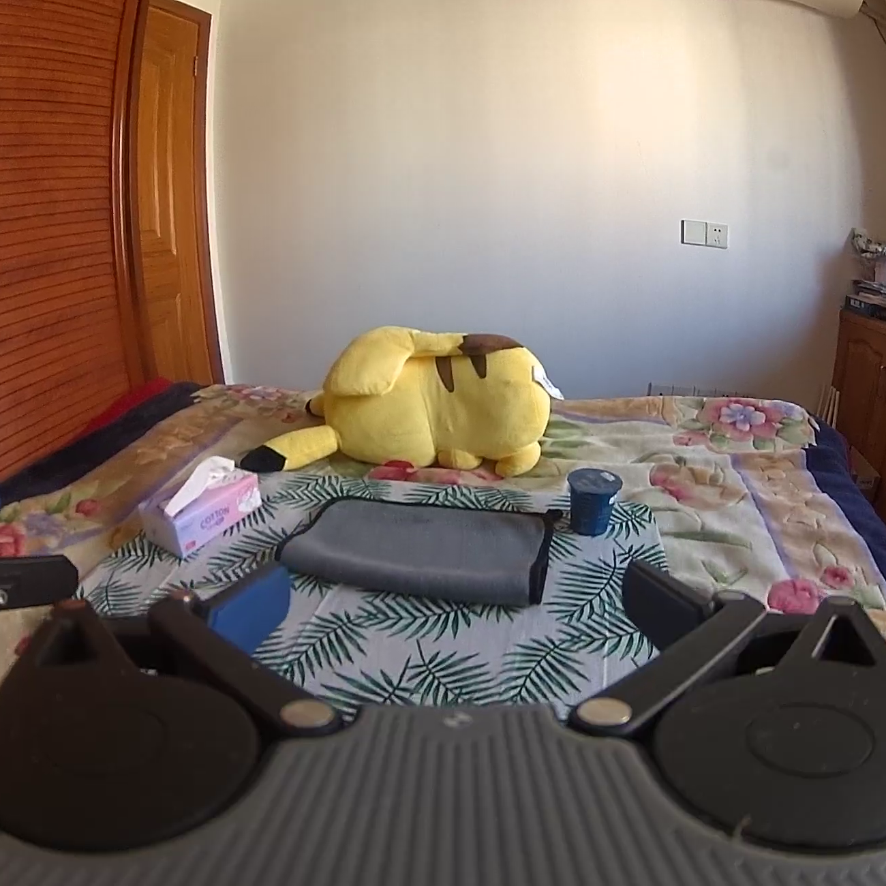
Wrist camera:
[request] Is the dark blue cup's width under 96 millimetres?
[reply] Yes.
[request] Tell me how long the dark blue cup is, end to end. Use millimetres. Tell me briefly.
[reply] Estimated 84 millimetres.
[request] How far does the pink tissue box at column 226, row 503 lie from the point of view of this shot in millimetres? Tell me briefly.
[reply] Approximately 610 millimetres.
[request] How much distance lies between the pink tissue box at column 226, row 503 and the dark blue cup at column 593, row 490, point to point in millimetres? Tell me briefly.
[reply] Somewhere around 466 millimetres.
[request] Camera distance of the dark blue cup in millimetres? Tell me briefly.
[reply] About 589 millimetres from the camera.
